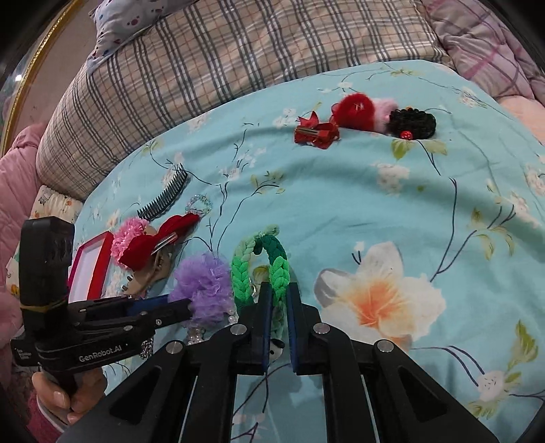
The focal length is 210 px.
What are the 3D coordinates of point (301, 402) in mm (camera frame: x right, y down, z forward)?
(16, 103, 97)

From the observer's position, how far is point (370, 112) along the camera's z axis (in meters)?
0.20

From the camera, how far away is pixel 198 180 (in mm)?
321

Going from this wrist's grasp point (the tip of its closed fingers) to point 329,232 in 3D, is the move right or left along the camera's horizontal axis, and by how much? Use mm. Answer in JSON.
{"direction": "right", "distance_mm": 44}

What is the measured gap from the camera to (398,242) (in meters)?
0.14

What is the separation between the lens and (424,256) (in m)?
0.12

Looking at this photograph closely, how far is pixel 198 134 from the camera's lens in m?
0.36

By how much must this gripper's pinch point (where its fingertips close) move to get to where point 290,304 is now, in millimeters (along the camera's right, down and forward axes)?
(6, -3, -33)

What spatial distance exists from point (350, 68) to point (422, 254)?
1.324ft

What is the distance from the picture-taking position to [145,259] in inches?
8.76

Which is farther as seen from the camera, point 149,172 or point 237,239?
point 149,172

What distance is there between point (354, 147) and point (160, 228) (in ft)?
0.88

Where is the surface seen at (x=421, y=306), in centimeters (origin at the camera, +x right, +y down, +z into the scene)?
(9.6, 4.8, 10.8)

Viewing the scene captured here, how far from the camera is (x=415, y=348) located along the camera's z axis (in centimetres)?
9.3

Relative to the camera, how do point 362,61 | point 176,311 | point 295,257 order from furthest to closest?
1. point 362,61
2. point 295,257
3. point 176,311

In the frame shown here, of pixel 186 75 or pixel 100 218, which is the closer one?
pixel 186 75

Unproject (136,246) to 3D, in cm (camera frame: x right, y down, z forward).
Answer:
(-17.3, 1.7, 21.9)

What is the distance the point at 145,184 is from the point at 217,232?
265 mm

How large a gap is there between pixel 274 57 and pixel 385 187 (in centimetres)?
39.2

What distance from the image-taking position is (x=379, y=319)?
11.7 centimetres

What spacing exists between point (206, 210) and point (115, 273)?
217mm

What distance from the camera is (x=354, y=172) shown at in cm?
18.3

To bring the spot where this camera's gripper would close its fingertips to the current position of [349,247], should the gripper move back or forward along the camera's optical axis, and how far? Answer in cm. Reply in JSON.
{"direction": "forward", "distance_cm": 2.8}

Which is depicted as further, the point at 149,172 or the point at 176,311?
the point at 149,172

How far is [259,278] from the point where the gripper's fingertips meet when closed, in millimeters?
47

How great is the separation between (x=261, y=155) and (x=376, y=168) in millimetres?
154

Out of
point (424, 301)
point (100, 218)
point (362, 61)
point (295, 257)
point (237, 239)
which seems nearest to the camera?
point (424, 301)
